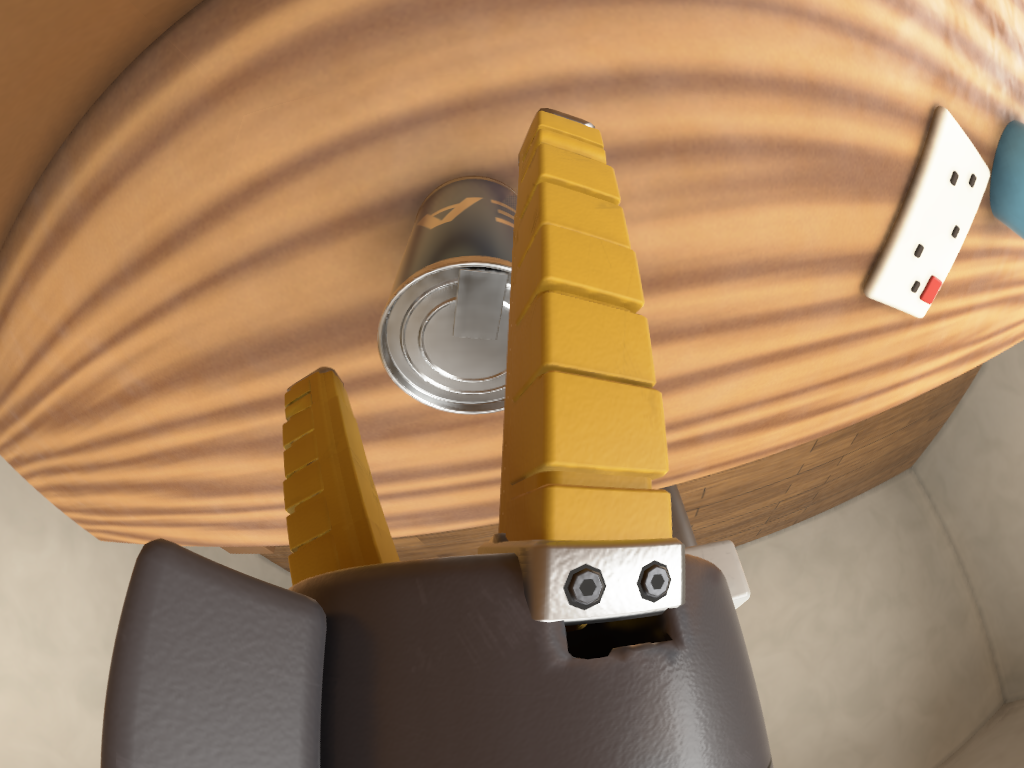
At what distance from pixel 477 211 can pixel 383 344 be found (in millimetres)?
60

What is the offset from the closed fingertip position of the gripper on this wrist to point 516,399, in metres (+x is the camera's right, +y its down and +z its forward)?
(0.010, 0.019, -0.082)

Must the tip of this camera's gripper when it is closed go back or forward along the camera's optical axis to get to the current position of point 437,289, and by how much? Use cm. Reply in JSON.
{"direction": "back", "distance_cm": 2.8}

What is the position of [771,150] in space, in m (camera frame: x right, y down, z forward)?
(0.148, -0.133, 0.165)

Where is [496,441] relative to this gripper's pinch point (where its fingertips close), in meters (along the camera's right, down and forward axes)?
(-0.003, 0.064, 0.179)

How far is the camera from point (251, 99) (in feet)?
0.42

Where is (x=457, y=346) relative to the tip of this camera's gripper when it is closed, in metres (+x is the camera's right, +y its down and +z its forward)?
(-0.008, 0.005, -0.012)

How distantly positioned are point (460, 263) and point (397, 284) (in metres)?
0.03

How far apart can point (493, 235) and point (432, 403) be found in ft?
0.20

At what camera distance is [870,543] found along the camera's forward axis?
241.1cm

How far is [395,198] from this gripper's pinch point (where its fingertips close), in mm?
99

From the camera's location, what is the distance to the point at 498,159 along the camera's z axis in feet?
0.56

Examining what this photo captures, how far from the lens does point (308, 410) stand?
0.397 ft

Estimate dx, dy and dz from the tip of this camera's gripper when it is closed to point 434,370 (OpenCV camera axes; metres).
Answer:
(-0.017, 0.012, -0.006)

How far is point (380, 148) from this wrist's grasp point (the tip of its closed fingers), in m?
0.11

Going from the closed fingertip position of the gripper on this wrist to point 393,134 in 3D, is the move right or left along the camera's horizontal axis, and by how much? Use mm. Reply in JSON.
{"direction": "left", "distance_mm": 47}

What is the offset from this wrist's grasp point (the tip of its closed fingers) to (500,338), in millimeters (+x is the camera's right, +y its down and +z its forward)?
(6, 2, -13)

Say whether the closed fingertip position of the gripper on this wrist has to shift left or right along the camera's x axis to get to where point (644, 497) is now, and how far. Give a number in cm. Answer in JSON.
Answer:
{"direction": "right", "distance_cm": 2.5}

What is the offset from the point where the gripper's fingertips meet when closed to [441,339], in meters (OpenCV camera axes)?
(-0.013, 0.003, -0.014)

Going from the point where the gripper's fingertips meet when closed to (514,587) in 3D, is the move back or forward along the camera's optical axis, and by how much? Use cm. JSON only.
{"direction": "back", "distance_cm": 10.3}
